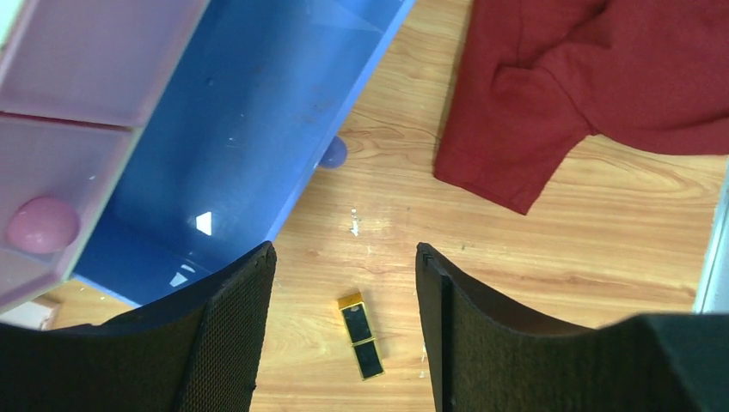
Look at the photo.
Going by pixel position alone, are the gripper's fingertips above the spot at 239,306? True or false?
true
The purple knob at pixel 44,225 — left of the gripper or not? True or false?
true
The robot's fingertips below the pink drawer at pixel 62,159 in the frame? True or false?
true
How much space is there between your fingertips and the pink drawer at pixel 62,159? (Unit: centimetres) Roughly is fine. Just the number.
10
